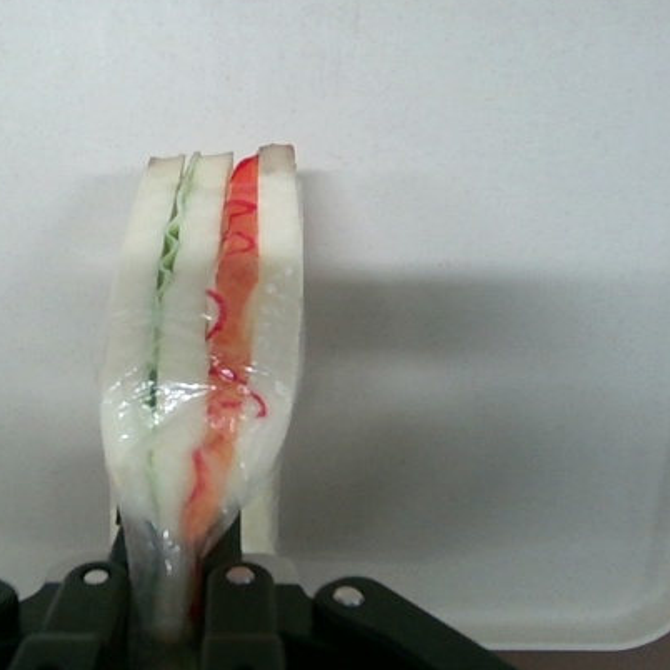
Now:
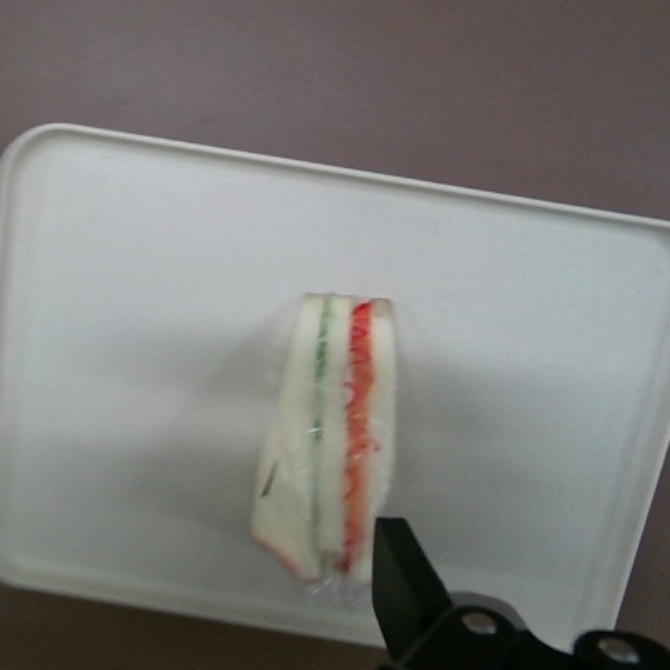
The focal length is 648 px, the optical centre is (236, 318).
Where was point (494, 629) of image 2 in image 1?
on the gripper
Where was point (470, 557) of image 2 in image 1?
[485, 508]
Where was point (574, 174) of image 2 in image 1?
out of view
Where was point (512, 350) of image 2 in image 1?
[503, 196]
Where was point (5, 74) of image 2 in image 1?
out of view
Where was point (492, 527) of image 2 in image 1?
[510, 462]
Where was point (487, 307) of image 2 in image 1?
[455, 134]
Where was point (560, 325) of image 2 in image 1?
[572, 144]
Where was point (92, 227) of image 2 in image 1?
out of view
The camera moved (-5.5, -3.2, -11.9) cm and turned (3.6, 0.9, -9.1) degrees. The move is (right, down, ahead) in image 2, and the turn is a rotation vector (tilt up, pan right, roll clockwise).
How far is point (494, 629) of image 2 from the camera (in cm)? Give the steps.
Same point in image 1: it moves with the camera, so can't triangulate
Depth ≈ 10.1 cm
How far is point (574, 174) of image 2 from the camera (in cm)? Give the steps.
Same point in image 1: out of view, so can't triangulate
Depth ≈ 33.6 cm
